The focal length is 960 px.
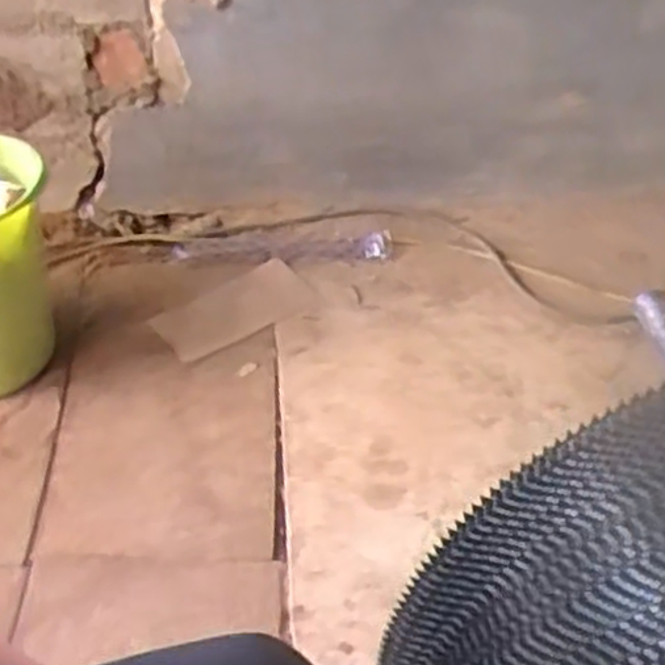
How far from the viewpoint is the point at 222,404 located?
1.26 metres

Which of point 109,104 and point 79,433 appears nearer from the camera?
point 79,433

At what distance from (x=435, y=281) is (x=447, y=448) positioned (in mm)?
297

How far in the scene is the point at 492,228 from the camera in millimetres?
1505

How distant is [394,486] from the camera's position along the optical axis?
1151 mm

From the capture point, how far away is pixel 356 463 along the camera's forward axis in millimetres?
1185

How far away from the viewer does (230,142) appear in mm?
1351

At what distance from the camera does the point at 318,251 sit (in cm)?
141.0

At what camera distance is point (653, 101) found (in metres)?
1.49

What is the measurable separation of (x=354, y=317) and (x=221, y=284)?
19.1 centimetres

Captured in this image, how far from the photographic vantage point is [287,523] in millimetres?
1135

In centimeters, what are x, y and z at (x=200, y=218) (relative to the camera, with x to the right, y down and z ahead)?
(-19.8, -17.0, 143.8)

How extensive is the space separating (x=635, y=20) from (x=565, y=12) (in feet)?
0.37

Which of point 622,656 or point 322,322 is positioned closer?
point 622,656

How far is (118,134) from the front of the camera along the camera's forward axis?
135.4 cm

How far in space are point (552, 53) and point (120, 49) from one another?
627 millimetres

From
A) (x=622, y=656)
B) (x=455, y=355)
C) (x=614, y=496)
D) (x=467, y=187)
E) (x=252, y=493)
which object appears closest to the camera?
(x=622, y=656)

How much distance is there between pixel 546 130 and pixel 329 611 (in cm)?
83.3

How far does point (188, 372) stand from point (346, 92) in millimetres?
457

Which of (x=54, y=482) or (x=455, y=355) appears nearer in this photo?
(x=54, y=482)

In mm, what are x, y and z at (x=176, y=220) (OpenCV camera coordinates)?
(-233, -168, 1438)

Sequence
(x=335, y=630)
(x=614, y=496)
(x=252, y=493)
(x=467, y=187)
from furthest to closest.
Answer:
1. (x=467, y=187)
2. (x=252, y=493)
3. (x=335, y=630)
4. (x=614, y=496)

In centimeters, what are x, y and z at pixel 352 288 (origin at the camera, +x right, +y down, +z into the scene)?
(2.9, -6.4, 139.5)
